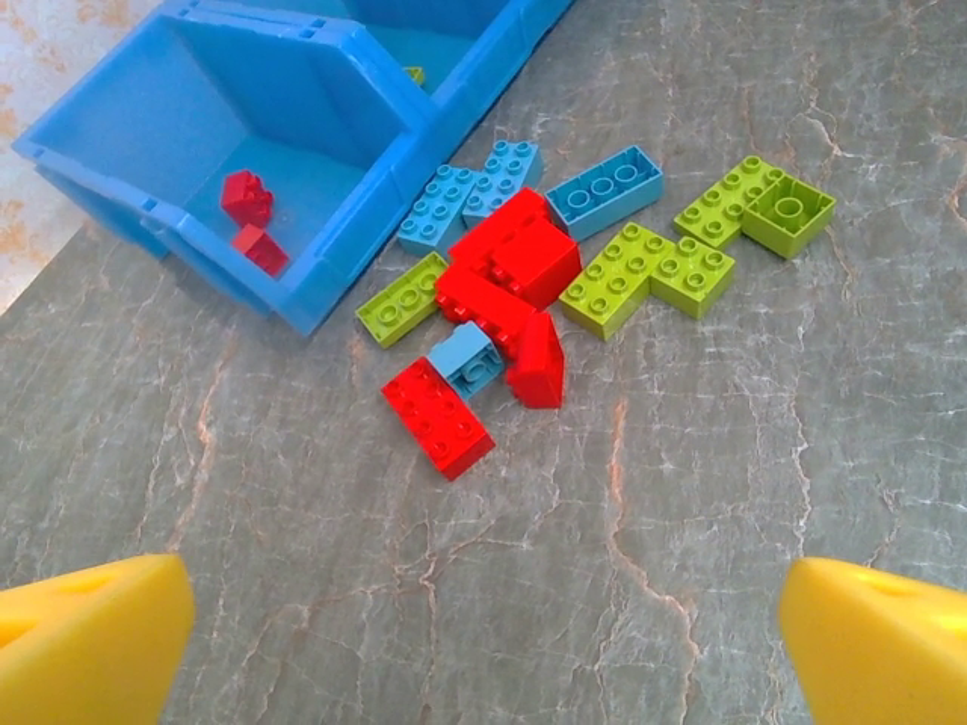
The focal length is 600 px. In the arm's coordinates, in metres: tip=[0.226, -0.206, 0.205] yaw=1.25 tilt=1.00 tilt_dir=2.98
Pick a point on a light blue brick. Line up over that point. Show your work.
Light blue brick: pixel (464, 358)
Where the gripper would land: (600, 661)
Error right in the image ≈ -0.053 m
Error up in the image ≈ 0.141 m
Image right, in the arm's axes = (cos(yaw), sin(yaw)) = (cos(1.25), sin(1.25)) = (0.315, 0.949)
Image up, in the arm's axes = (-sin(yaw), cos(yaw)) = (-0.949, 0.315)
Move = error right * image right + error up * image up = -0.053 * (0.315, 0.949) + 0.141 * (-0.949, 0.315) = (-0.151, -0.006) m
Target = tip + move = (0.226, -0.206) + (-0.151, -0.006) = (0.075, -0.212) m
Distance to move = sqrt((-0.151)^2 + (-0.006)^2) = 0.151 m
Lined up before the move (within 0.02 m)? 0.151 >= 0.02, so no
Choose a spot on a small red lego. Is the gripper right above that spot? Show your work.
Small red lego: pixel (447, 431)
Where the gripper would land: (600, 661)
Error right in the image ≈ -0.065 m
Error up in the image ≈ 0.108 m
Image right, in the arm's axes = (cos(yaw), sin(yaw)) = (cos(1.25), sin(1.25)) = (0.315, 0.949)
Image up, in the arm's axes = (-sin(yaw), cos(yaw)) = (-0.949, 0.315)
Move = error right * image right + error up * image up = -0.065 * (0.315, 0.949) + 0.108 * (-0.949, 0.315) = (-0.123, -0.028) m
Target = tip + move = (0.226, -0.206) + (-0.123, -0.028) = (0.103, -0.234) m
Distance to move = sqrt((-0.123)^2 + (-0.028)^2) = 0.126 m
Lined up (within 0.02 m)? 0.126 >= 0.02, so no
